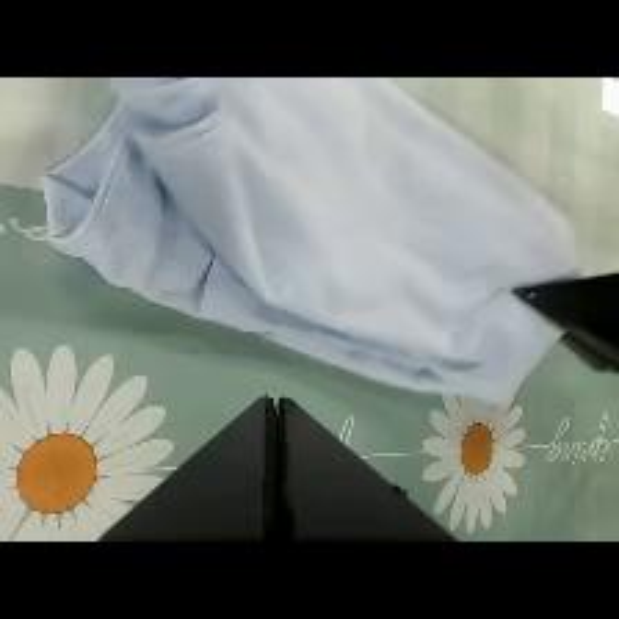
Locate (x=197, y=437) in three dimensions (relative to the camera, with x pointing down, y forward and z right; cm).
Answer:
(6.4, 35.9, -4.9)

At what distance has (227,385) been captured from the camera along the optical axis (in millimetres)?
371

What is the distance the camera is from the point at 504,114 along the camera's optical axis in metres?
0.513

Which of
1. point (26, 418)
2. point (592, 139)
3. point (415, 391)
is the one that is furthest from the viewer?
point (592, 139)

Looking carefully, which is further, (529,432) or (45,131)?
(529,432)

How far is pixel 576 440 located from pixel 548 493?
0.058 m

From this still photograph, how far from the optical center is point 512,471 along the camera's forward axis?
1.728 feet

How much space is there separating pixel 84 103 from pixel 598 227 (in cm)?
46.4

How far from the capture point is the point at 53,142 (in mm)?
314

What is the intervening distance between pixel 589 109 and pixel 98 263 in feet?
1.543

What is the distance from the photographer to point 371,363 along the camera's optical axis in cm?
41.6

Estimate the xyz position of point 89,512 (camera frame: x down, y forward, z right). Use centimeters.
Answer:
(9.4, 32.3, -9.7)

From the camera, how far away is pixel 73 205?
31.5 cm

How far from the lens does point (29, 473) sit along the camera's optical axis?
0.306 m

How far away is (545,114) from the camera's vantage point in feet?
1.788

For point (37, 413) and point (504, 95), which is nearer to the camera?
point (37, 413)

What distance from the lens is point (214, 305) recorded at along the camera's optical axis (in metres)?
0.356

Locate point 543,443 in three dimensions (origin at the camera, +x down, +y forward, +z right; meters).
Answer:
(0.103, 0.551, 0.212)

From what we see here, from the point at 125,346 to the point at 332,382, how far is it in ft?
0.457

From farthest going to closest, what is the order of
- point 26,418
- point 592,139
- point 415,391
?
point 592,139 > point 415,391 > point 26,418

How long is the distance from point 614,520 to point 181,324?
484mm

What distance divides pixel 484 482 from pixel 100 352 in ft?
1.050

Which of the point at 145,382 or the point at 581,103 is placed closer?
the point at 145,382
